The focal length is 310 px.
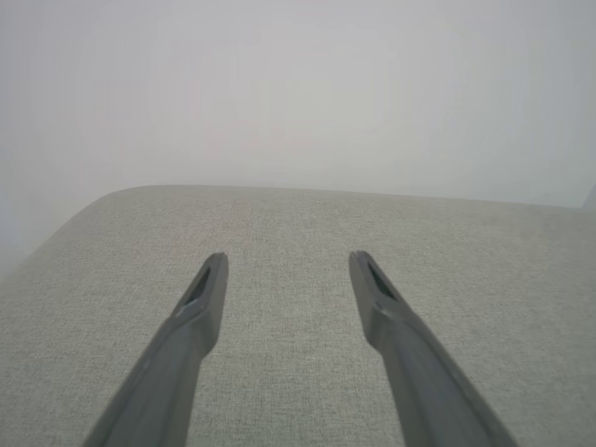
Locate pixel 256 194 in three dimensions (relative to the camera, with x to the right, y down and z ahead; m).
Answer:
(-0.064, -0.046, 0.469)

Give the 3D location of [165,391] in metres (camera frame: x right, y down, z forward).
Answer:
(-0.027, 0.034, 0.062)

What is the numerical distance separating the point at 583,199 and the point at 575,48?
1.205ft

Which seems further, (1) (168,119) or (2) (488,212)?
(1) (168,119)

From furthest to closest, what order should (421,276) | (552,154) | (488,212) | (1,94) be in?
(552,154), (1,94), (488,212), (421,276)

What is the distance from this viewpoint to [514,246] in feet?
1.169

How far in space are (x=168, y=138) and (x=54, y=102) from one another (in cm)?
21.7

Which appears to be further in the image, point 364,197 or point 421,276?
point 364,197

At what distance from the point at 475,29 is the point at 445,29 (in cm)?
5.4

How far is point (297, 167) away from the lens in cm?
64.5

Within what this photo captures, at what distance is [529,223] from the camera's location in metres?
0.417

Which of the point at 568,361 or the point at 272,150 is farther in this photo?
the point at 272,150

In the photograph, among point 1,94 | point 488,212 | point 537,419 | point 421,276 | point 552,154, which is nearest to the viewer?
point 537,419

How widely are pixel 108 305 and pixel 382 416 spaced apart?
0.778ft

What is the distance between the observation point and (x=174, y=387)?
2.52 inches

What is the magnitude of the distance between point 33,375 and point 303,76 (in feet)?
1.793

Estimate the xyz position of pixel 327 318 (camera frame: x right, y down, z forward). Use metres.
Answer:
(0.024, 0.078, 0.256)

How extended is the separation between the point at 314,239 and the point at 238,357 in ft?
0.531

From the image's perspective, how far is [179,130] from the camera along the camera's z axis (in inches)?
23.34

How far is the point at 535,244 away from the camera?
14.37 inches

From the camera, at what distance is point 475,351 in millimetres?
238

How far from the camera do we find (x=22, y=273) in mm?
308

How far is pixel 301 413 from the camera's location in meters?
0.200
